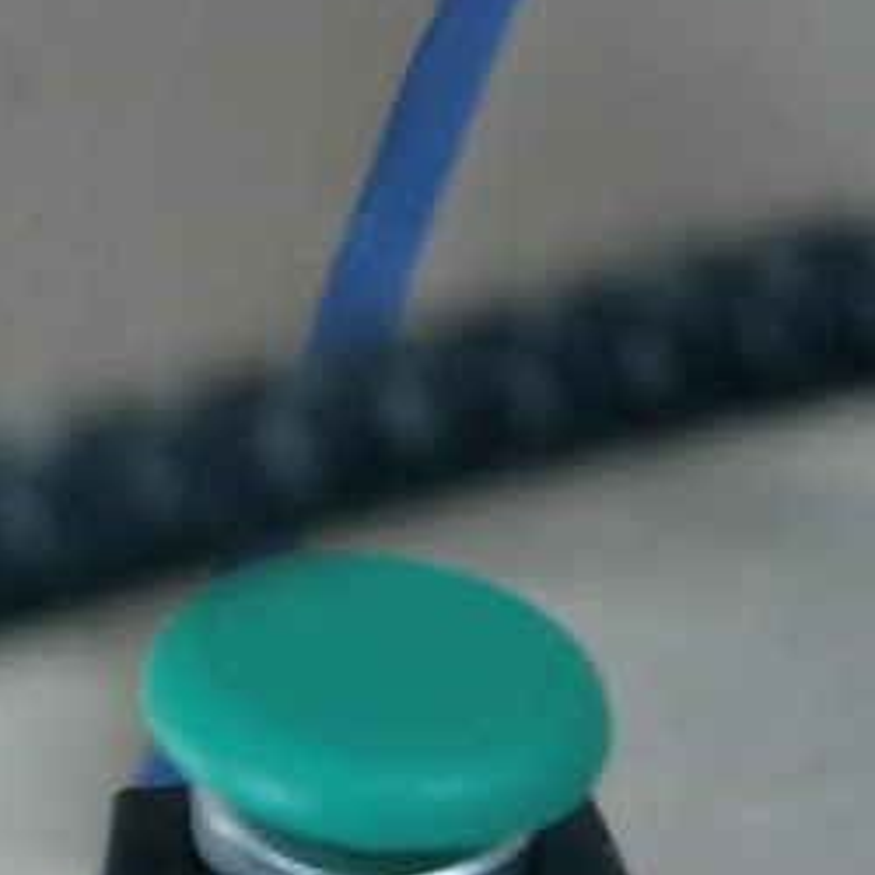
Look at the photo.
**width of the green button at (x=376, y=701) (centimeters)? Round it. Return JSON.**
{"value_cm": 4}

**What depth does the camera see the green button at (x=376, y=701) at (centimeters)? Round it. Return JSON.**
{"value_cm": 15}

